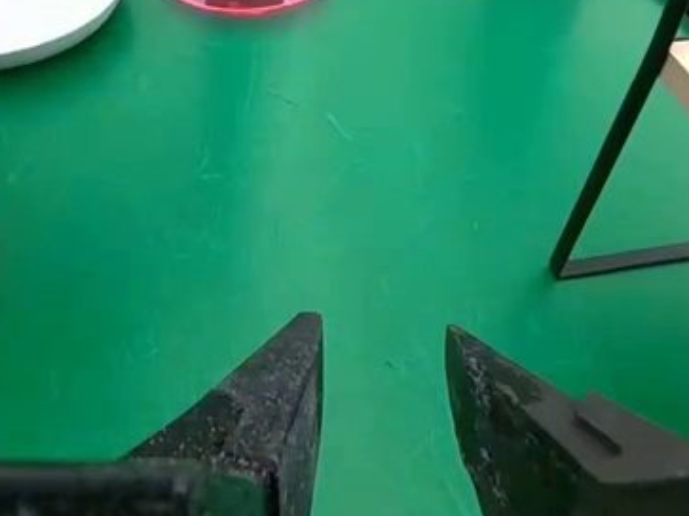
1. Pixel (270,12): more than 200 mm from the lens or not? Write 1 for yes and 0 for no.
1
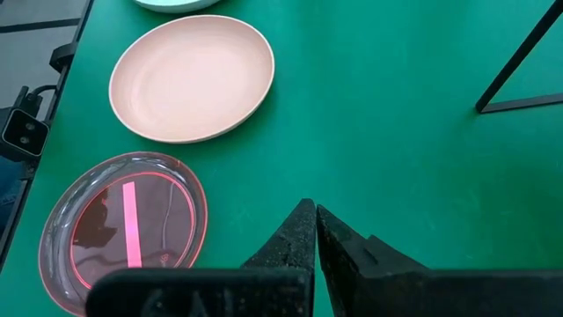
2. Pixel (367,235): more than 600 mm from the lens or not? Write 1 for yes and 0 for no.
0
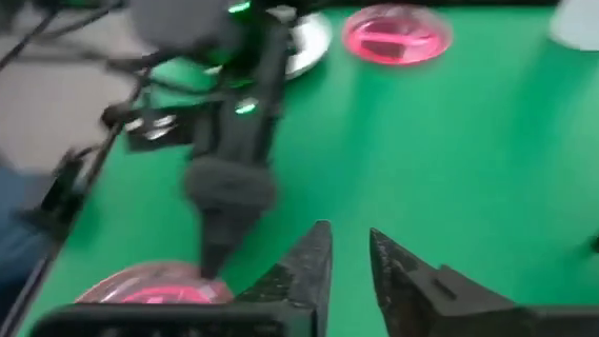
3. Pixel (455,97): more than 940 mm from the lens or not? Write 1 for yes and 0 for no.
0
